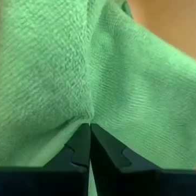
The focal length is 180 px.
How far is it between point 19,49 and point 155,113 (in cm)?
10.1

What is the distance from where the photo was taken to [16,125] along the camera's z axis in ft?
0.30

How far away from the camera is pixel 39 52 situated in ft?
0.29

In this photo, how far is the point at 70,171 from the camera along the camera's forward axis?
3.4 centimetres

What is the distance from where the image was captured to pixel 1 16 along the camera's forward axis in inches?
3.26

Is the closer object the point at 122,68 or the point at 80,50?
the point at 80,50

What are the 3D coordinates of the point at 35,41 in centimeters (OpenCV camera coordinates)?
(-3.3, -3.0, 8.8)

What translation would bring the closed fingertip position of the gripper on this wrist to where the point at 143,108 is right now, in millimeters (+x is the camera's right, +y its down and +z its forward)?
(35, -12, 20)

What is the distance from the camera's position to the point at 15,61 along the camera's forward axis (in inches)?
3.42

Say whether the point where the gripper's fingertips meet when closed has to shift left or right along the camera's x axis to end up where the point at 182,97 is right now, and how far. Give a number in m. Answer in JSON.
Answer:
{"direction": "right", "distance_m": 0.063}

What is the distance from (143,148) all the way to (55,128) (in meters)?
0.07

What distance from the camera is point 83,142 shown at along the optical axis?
7.6 centimetres

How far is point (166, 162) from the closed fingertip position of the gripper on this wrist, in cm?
6.9

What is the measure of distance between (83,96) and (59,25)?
0.04 m

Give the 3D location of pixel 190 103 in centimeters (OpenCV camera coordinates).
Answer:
(6.5, 0.4, 13.5)

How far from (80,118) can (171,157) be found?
0.264 ft

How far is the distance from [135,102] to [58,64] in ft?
0.20

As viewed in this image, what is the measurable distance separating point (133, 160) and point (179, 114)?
3.42 inches

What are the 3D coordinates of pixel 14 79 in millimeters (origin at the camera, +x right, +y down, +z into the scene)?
(-44, -10, 87)

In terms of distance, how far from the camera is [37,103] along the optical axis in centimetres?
9.3

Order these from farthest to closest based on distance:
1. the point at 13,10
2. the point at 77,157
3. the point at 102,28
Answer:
the point at 102,28
the point at 13,10
the point at 77,157

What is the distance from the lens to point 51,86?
9.4cm

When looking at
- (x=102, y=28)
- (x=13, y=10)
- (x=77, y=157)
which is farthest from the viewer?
(x=102, y=28)

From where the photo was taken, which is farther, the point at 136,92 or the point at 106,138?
the point at 136,92

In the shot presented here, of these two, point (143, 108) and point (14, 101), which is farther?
point (143, 108)

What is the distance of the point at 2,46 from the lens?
8.5 cm

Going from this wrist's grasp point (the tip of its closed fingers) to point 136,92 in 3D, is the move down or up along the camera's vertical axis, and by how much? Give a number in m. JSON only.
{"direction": "up", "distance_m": 0.023}
